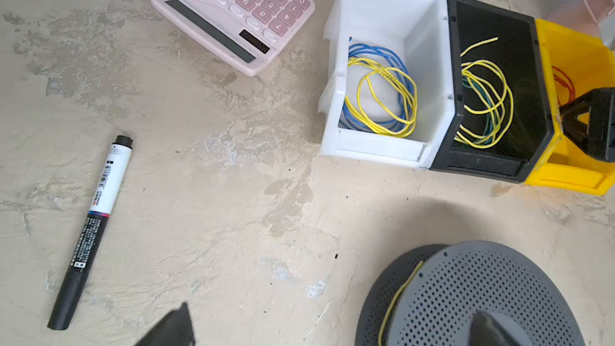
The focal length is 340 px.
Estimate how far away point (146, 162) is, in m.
0.32
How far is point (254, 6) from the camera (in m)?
0.37
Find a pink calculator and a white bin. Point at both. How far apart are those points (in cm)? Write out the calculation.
Pink calculator: pixel (236, 7), depth: about 36.4 cm
White bin: pixel (387, 11), depth: about 38.6 cm
Difference in the image plane: about 16.6 cm
Depth difference = 38.6 - 36.4 = 2.2 cm
Straight-line distance = sqrt(difference in the image plane^2 + depth difference^2) = sqrt(16.6^2 + 2.2^2) = 16.7 cm
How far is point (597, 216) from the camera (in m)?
0.45
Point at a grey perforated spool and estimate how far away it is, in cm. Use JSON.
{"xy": [479, 275], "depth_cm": 29.9}
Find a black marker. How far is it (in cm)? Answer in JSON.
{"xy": [121, 149], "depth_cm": 30.0}
